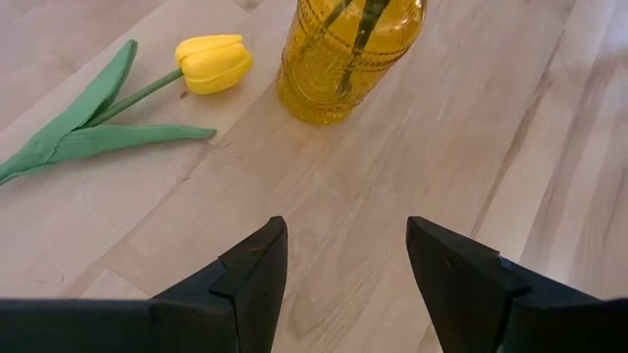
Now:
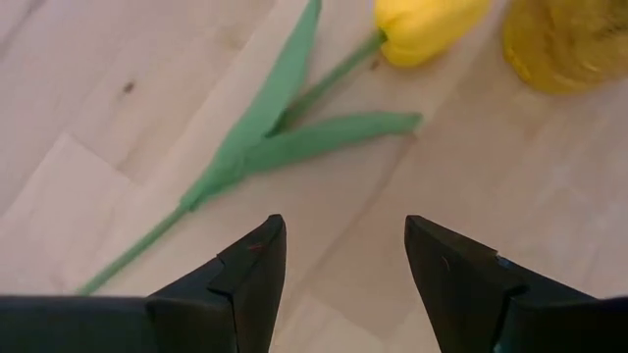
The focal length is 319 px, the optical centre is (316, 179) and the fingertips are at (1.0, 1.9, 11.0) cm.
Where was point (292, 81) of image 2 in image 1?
[106, 91]
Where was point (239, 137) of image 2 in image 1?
[53, 129]
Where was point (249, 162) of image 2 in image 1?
[59, 149]
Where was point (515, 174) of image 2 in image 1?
[287, 176]
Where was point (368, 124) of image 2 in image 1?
[169, 130]
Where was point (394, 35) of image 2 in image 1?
[185, 68]
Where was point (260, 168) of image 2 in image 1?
[69, 155]
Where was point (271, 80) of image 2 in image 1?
[86, 87]
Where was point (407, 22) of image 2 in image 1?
[191, 59]
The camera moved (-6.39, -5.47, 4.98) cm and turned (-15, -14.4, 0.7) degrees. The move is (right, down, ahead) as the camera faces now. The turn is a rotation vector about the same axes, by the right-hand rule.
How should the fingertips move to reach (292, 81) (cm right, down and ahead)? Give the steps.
In image 1: (106, 91)
Lens distortion: small
Without the rotation = (106, 91) rotated by (15, 14.4, -0.7) degrees = (190, 12)
Shift in x = 190 - 292 = -102 px
Pixels from centre = 190 - 316 = -126 px
Depth = (focal length × move right - pixels from centre × move ahead) / shift = (319 × (-6.39) - (-126) × 4.98) / (-102) = (-2038.41 - (-627.48)) / (-102) = -1410.93 / (-102) = 13.8 cm
Right of the camera = (x - centre x) × depth / focal length = (292 - 316) × 13.8 / 319 = -1.0 cm
Down from the camera = (y - centre y) × depth / focal length = (81 - 179) × 13.8 / 319 = -4.2 cm
Offset = (right, down, depth) - fingertips = (-1.0, -4.2, 13.8) - (1.0, 1.9, 11.0) = (-2.0, -6.1, 2.8) cm
Between the fingers? no
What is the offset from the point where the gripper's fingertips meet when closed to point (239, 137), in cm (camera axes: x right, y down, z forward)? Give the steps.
In image 1: (53, 129)
Lens distortion: small
Without the rotation = (53, 129) rotated by (15, 14.4, -0.7) degrees = (153, 55)
Shift in x = 153 - 239 = -86 px
Pixels from centre = 153 - 316 = -163 px
Depth = (focal length × move right - pixels from centre × move ahead) / shift = (319 × (-6.39) - (-163) × 4.98) / (-86) = (-2038.41 - (-811.74)) / (-86) = -1226.67 / (-86) = 14.3 cm
Right of the camera = (x - centre x) × depth / focal length = (239 - 316) × 14.3 / 319 = -3.5 cm
Down from the camera = (y - centre y) × depth / focal length = (137 - 179) × 14.3 / 319 = -1.9 cm
Offset = (right, down, depth) - fingertips = (-3.5, -1.9, 14.3) - (1.0, 1.9, 11.0) = (-4.5, -3.8, 3.3) cm
Between the fingers? no
